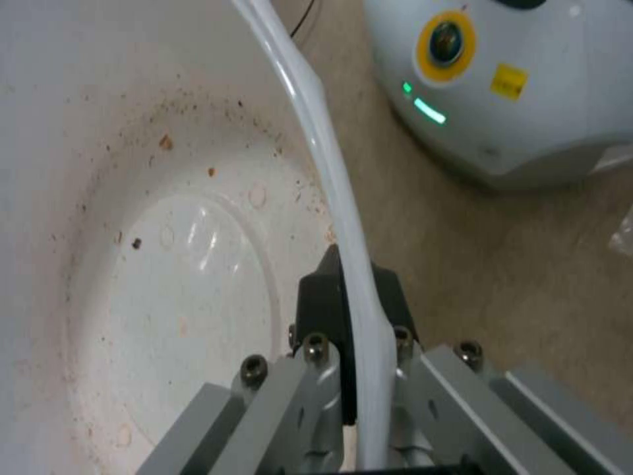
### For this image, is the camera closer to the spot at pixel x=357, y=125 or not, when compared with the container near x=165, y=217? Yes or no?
No

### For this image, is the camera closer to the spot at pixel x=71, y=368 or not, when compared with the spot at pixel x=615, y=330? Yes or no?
Yes

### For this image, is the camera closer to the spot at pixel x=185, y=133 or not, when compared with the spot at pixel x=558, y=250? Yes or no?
Yes

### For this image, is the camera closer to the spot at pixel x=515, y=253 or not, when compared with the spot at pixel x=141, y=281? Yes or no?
No

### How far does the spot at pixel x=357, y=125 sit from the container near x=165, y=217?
About 614 mm

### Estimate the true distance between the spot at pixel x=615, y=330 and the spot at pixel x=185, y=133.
About 703 mm

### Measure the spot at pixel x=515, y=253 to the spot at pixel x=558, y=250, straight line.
About 68 mm

